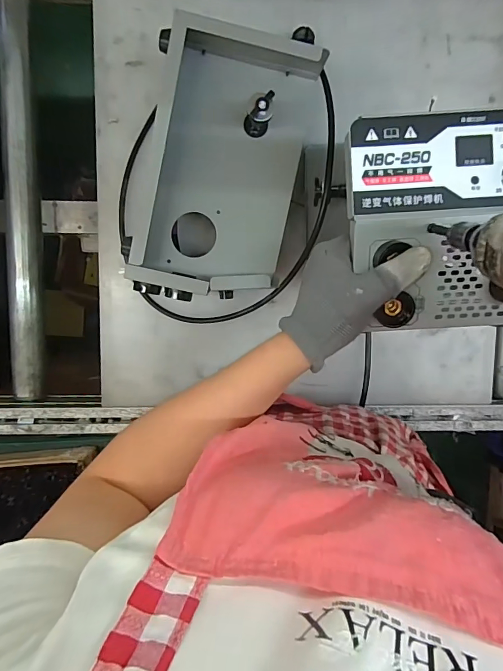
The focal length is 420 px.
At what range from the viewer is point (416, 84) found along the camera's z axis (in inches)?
22.22

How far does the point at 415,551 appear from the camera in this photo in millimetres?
228

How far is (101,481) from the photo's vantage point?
33.1 centimetres

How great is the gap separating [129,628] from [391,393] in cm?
53.3

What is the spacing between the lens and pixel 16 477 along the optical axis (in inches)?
21.59

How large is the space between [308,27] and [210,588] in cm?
63.3

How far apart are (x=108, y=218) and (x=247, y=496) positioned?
17.68 inches

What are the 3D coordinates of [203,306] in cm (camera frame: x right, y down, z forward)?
(-7.0, -4.2, 59.6)

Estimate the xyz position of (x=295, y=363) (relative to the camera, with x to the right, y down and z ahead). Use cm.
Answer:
(3.7, 2.3, 35.0)

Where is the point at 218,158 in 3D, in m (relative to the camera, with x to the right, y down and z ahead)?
(-0.040, -0.213, 0.489)

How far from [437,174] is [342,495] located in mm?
244

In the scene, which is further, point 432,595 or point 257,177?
point 257,177

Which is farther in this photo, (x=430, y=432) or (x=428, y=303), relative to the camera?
(x=430, y=432)

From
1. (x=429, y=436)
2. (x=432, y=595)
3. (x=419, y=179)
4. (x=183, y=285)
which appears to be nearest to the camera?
(x=432, y=595)

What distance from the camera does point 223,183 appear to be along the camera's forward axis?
1.630ft

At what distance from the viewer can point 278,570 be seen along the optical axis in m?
0.206

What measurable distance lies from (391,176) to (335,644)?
295 mm

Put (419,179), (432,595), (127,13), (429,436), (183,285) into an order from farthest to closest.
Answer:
(429,436)
(127,13)
(183,285)
(419,179)
(432,595)

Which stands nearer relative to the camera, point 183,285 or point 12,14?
point 183,285

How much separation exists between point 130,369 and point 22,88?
0.422m

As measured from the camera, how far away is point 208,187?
19.48 inches

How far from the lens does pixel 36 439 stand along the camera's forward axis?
23.62 inches

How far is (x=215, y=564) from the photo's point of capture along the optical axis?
0.206m
